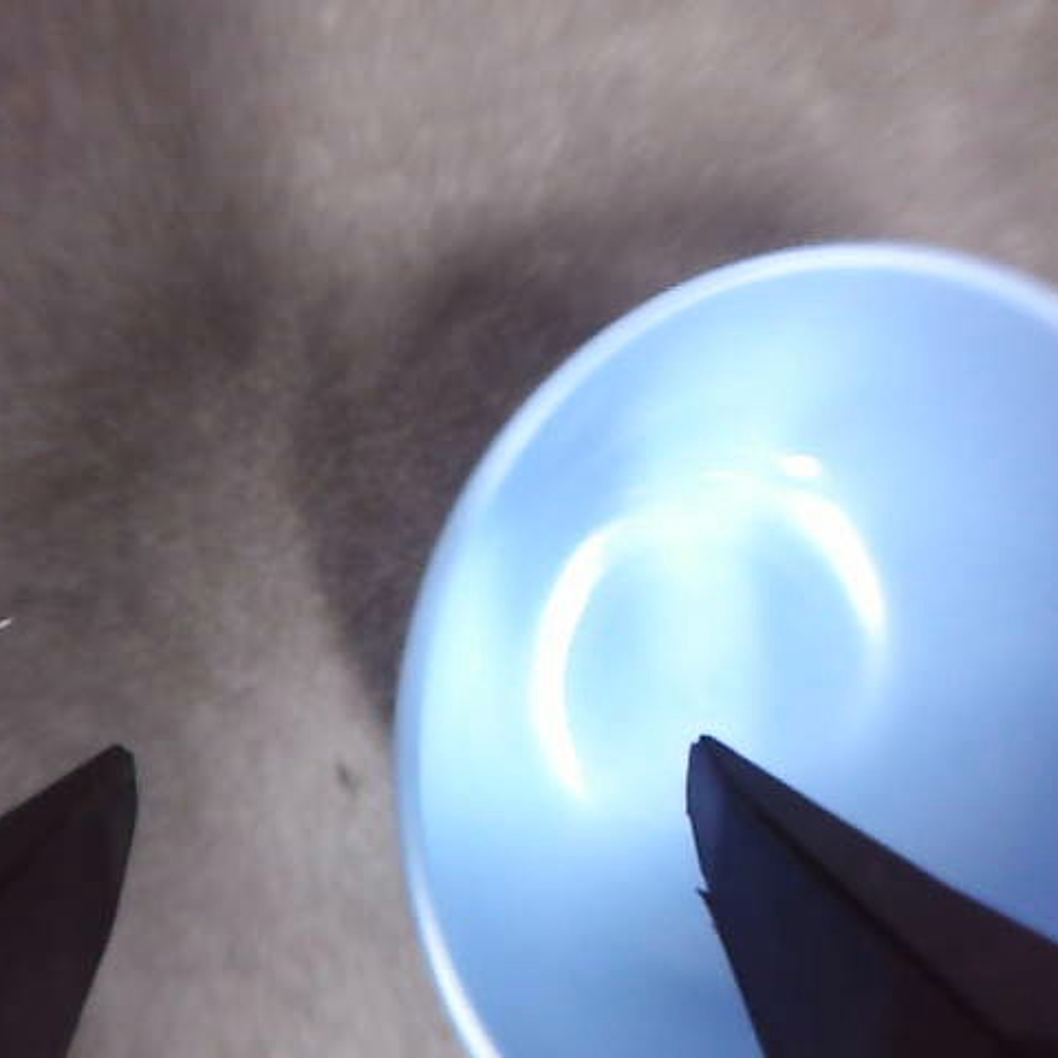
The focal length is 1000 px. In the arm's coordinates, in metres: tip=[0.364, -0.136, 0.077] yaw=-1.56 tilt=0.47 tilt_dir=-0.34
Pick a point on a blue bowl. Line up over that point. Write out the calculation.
Blue bowl: pixel (787, 523)
Spot straight below the gripper: (397, 748)
Gap right in the image ≈ 0.078 m
Gap up in the image ≈ 0.035 m
Image right, in the arm's axes = (cos(yaw), sin(yaw)) = (cos(-1.56), sin(-1.56)) = (0.011, -1.000)
Image up, in the arm's axes = (-sin(yaw), cos(yaw)) = (1.000, 0.011)
Move = gap right * image right + gap up * image up = 0.078 * (0.011, -1.000) + 0.035 * (1.000, 0.011) = (0.036, -0.078) m
Goal = tip + move = (0.364, -0.136) + (0.036, -0.078) = (0.400, -0.214) m
Length of the move = sqrt(0.036^2 + (-0.078)^2) = 0.086 m
Lined up before the move (within 0.02 m)? 0.086 >= 0.02, so no
